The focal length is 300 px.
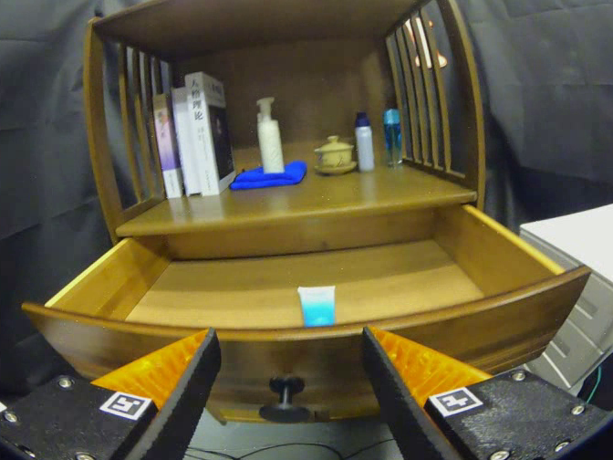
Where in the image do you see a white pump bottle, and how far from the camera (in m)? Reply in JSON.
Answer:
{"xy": [270, 138], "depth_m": 0.569}

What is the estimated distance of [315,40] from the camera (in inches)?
22.43

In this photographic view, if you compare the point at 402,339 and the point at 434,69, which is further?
the point at 434,69

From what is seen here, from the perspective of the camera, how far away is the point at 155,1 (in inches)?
9.87

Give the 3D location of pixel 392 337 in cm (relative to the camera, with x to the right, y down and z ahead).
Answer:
(4.3, 6.2, 13.6)

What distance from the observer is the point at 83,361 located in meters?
0.198

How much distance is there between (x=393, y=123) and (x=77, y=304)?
647 mm

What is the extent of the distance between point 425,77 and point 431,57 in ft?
0.189

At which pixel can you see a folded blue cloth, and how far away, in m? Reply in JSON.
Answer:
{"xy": [270, 177], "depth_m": 0.558}

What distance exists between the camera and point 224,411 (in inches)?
8.30

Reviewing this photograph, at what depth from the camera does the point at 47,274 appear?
67.2cm

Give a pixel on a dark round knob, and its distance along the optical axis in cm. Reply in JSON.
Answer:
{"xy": [285, 392], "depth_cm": 17.1}

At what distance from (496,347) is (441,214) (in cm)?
31.8

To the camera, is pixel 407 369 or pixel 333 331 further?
pixel 333 331

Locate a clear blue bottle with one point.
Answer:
(392, 137)

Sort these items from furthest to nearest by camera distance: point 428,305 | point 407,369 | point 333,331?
point 428,305
point 333,331
point 407,369

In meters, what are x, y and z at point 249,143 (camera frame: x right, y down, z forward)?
(-0.134, -0.234, 0.672)

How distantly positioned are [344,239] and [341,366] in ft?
1.121

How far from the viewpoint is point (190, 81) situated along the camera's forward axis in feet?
1.485

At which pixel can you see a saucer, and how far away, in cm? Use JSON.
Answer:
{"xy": [335, 155], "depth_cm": 57.1}

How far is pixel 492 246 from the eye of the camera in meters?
0.310

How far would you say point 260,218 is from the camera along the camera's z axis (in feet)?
1.245
